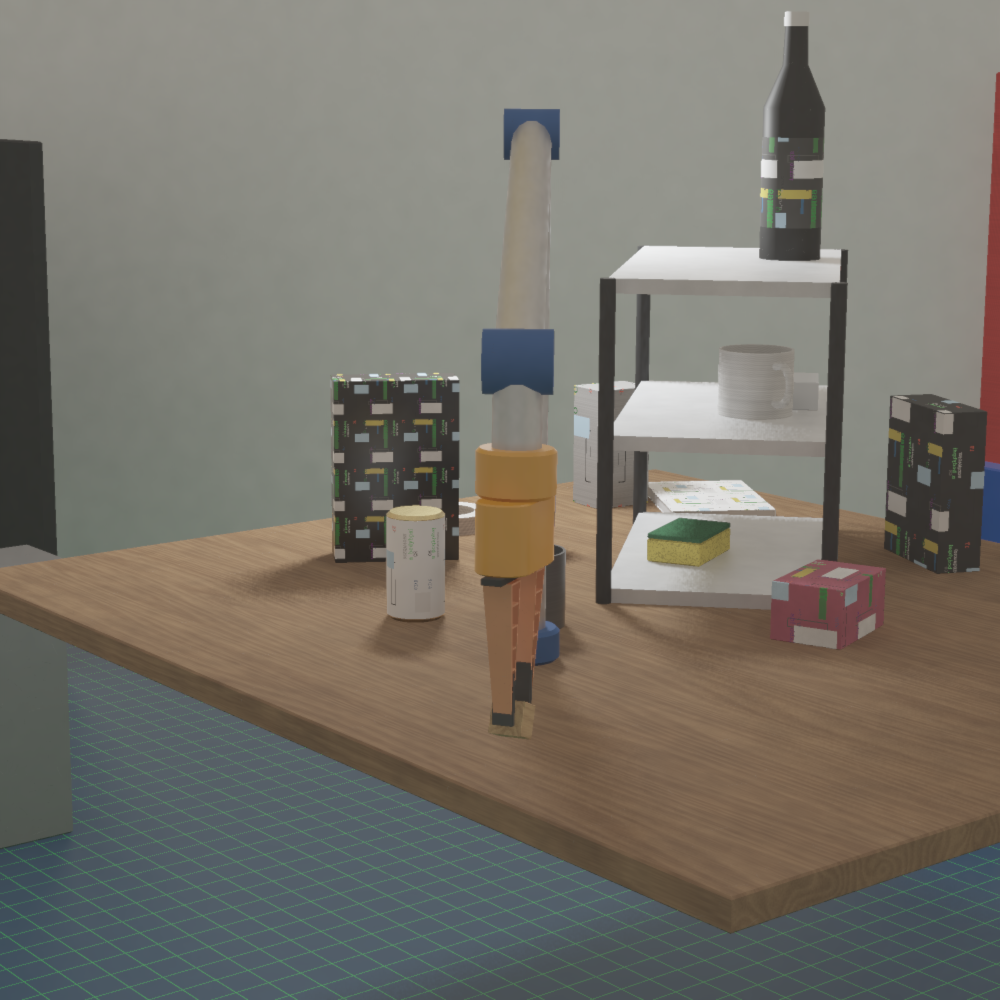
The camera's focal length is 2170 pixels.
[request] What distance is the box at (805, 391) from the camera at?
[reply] 2.67m.
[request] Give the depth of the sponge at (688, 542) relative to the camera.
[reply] 2.63m.
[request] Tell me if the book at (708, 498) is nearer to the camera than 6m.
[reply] Yes.
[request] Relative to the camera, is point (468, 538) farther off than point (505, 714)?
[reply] Yes.
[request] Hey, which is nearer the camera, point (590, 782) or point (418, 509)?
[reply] Point (590, 782).
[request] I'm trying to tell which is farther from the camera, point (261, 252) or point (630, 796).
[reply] Point (261, 252).
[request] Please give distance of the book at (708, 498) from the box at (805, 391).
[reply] 0.41m.
